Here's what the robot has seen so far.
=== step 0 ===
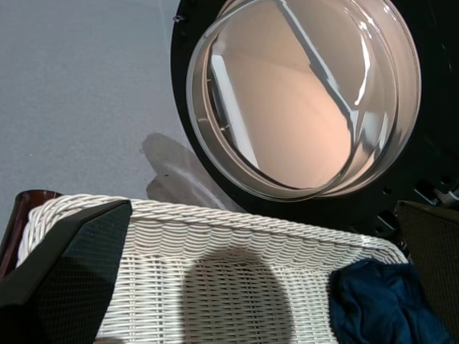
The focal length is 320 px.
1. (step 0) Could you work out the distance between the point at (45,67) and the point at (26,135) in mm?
~261 mm
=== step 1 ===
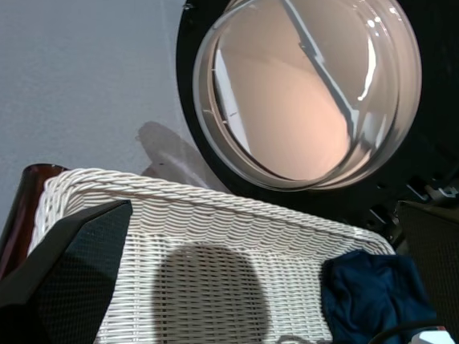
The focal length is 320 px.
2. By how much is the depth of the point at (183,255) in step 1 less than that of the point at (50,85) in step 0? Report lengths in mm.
524 mm
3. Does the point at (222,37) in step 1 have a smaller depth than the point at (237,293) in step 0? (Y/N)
N
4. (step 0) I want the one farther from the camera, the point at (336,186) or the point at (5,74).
the point at (5,74)
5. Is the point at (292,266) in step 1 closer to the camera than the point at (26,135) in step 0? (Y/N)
Y
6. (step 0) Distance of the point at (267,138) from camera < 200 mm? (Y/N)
N
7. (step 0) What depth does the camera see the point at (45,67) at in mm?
~868 mm
